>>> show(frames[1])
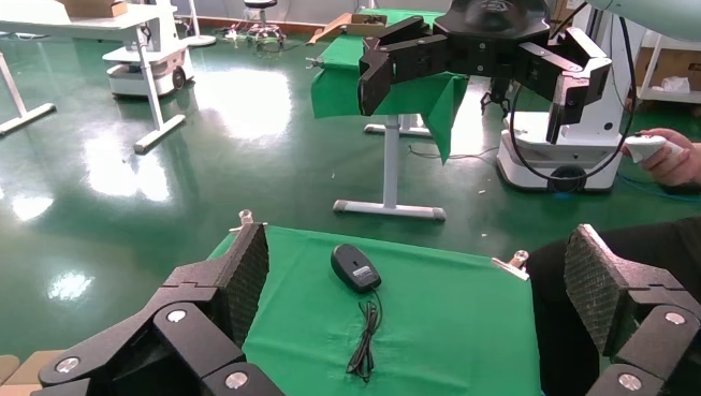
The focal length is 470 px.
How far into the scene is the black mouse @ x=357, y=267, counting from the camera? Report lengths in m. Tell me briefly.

The camera is 0.85 meters from the black mouse @ x=357, y=267.

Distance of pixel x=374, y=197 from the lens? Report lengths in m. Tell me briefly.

Estimated at 2.50 meters.

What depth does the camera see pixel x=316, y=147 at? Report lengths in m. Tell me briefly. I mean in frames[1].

Around 3.02 meters.

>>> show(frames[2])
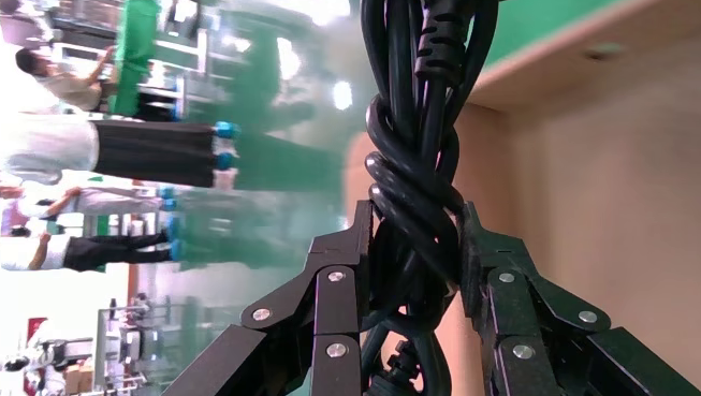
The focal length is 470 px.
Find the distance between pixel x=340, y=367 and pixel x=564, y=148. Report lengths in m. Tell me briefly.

I get 0.24 meters.

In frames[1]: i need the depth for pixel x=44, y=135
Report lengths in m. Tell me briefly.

3.14 meters, roughly.

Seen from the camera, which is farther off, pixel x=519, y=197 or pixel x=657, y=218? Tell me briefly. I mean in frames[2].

It's pixel x=519, y=197.

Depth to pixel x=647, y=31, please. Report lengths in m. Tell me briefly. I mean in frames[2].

It's about 0.21 meters away.

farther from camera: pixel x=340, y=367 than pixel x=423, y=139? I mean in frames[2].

no

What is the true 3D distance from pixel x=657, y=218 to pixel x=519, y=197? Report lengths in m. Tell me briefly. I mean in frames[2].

About 0.09 meters apart.

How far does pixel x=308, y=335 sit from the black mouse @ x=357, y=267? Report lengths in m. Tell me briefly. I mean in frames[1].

roughly 0.16 meters

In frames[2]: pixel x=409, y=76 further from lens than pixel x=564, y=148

no

